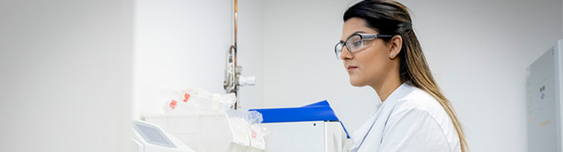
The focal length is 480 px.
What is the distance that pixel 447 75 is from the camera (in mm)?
3051

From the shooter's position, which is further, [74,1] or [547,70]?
[547,70]

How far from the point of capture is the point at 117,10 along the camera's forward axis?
0.23 meters

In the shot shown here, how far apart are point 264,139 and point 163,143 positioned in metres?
0.68

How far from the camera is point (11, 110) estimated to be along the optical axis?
215mm

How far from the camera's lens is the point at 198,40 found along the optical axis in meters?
2.19

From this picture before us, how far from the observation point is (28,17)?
0.21 metres

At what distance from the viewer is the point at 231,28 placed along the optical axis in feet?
8.79

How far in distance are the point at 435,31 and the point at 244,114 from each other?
192 centimetres

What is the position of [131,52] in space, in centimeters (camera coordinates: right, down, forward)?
(-7, -1, 23)

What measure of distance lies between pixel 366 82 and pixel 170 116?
60 centimetres

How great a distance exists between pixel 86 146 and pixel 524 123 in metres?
3.11

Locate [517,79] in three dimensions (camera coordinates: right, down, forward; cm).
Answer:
(144, 2, 294)

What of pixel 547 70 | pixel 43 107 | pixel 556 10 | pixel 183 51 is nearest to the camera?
pixel 43 107

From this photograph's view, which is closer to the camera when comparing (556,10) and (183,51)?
(183,51)

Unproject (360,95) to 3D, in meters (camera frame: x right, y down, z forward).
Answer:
(0.51, 0.12, 3.15)

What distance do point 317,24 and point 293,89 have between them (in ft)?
1.54

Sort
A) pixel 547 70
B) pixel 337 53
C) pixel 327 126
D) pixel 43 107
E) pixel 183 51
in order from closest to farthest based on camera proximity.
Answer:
pixel 43 107
pixel 337 53
pixel 327 126
pixel 183 51
pixel 547 70

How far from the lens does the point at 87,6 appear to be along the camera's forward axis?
0.75 feet

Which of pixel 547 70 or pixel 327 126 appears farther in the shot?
pixel 547 70

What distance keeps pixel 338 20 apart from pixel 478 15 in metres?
0.88

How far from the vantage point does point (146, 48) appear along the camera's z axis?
5.52 feet

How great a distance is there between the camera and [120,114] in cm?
22
